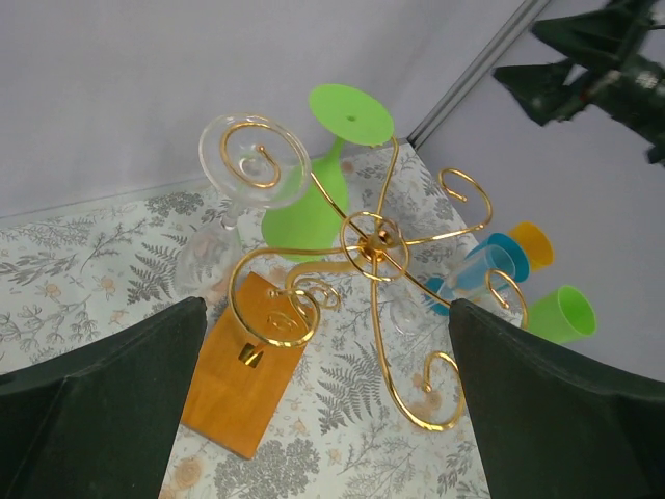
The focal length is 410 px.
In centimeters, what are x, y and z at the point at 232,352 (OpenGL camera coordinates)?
(-13.0, -12.4, -50.9)

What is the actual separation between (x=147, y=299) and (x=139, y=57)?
0.926 ft

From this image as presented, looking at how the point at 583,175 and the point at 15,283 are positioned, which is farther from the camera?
the point at 583,175

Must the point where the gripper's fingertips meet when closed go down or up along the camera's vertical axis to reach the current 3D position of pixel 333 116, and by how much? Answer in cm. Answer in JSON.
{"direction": "up", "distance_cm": 12.9}

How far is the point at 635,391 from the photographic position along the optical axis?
67mm

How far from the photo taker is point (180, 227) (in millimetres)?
581

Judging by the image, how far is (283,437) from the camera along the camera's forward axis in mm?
508

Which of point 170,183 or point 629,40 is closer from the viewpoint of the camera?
point 629,40

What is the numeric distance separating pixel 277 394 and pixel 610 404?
0.486m

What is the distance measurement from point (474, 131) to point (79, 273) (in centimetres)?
77.0

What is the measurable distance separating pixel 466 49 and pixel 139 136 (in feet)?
1.922

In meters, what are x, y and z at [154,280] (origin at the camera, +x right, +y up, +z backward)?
(-0.237, -0.033, -0.528)

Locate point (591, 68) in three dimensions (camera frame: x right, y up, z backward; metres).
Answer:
(0.238, 0.173, -0.371)

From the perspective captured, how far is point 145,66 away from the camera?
411 millimetres

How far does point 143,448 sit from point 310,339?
49.1 centimetres

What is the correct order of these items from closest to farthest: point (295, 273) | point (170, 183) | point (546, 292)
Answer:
point (295, 273), point (170, 183), point (546, 292)

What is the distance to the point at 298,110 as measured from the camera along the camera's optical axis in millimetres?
628

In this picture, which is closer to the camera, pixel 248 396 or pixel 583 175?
pixel 248 396

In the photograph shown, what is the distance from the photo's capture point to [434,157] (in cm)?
95.2

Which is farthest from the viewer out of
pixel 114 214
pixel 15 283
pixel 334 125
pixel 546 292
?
pixel 546 292

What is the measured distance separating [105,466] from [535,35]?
0.449 metres

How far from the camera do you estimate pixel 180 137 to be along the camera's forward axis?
53.7cm

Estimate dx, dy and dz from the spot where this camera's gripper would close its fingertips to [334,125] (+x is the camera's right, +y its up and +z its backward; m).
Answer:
(0.003, 0.121, -0.171)

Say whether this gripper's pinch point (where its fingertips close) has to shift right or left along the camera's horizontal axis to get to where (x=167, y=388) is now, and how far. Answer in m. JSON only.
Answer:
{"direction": "left", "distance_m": 0.045}

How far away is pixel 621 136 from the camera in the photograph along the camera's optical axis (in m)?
0.668

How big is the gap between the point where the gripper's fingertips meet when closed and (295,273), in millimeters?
204

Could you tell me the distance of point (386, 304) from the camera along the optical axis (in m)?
0.680
